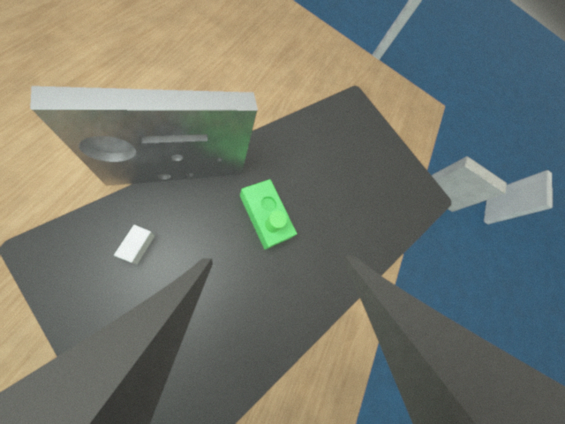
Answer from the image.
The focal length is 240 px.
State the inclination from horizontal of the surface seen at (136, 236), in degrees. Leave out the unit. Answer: 0
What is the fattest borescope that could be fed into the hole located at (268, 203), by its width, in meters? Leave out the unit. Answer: 0.024
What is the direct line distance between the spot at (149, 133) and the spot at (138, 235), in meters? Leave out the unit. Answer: 0.129
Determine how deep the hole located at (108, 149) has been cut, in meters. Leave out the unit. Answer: 0.011
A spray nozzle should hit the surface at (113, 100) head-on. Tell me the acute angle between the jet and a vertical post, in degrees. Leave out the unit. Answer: 0
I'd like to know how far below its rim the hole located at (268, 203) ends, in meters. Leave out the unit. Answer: 0.008
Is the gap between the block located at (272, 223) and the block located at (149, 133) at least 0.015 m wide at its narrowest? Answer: Yes.
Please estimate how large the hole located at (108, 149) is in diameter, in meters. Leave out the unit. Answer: 0.051
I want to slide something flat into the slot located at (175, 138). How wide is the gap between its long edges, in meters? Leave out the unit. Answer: 0.012
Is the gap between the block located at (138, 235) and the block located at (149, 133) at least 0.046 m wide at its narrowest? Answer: Yes.
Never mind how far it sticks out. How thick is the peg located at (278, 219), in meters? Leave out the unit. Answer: 0.024
